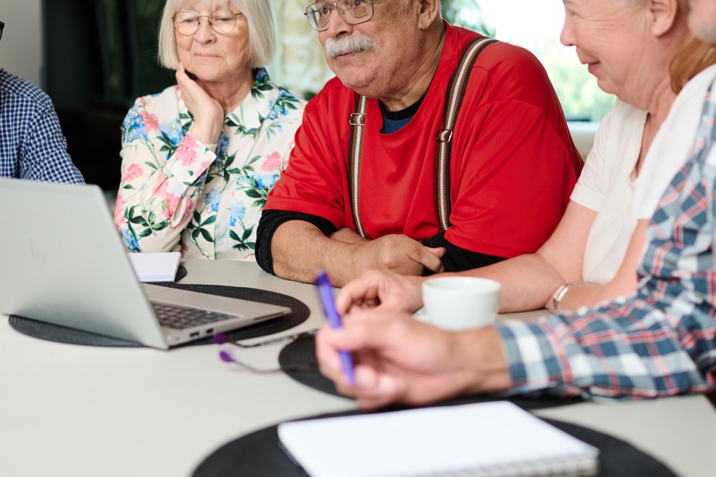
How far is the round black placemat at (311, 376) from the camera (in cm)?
105.0
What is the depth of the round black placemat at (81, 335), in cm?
124.5
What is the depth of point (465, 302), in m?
1.063
